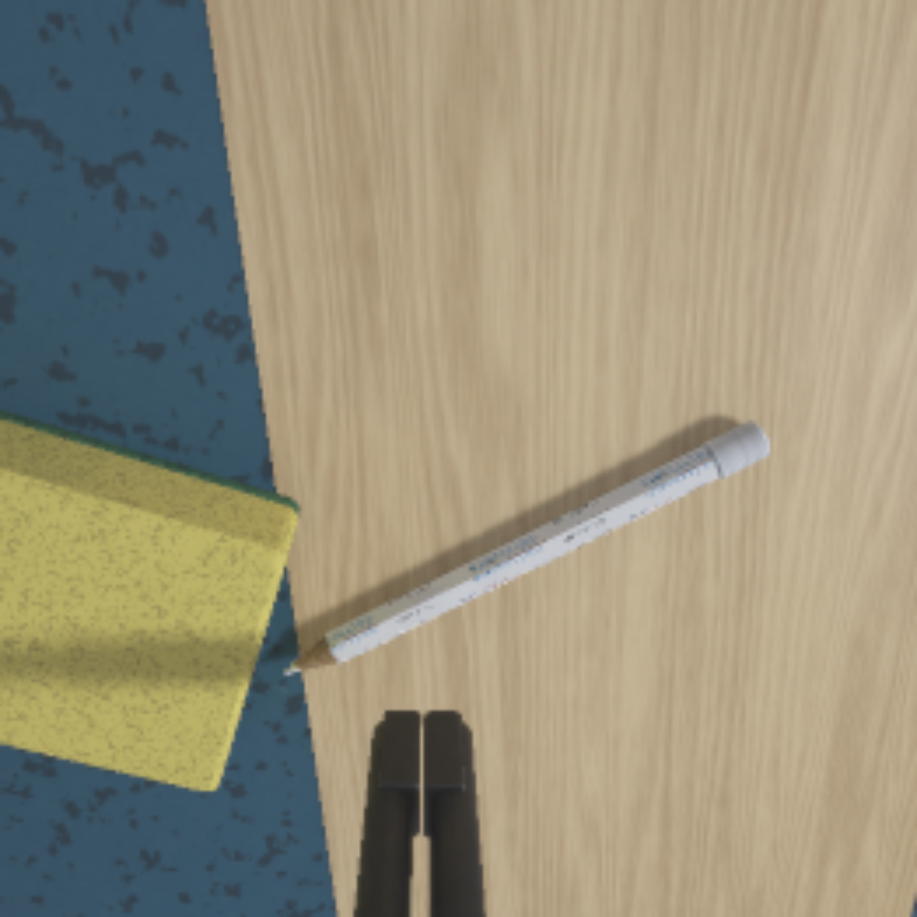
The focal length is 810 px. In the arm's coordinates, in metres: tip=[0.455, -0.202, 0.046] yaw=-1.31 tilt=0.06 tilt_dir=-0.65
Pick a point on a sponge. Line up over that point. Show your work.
Sponge: pixel (12, 579)
Where the gripper would land: (413, 609)
Gap right in the image ≈ -0.095 m
Gap up in the image ≈ 0.023 m
Image right, in the arm's axes = (cos(yaw), sin(yaw)) = (cos(-1.31), sin(-1.31)) = (0.258, -0.966)
Image up, in the arm's axes = (-sin(yaw), cos(yaw)) = (0.966, 0.258)
Move = gap right · image right + gap up · image up = -0.095 · (0.258, -0.966) + 0.023 · (0.966, 0.258) = (-0.002, 0.098) m
Target = tip + move = (0.455, -0.202) + (-0.002, 0.098) = (0.453, -0.104) m
Length of the move = √((-0.002)² + 0.098²) = 0.098 m
Lined up to begin with (within 0.02 m)? 0.098 ≥ 0.02, so no
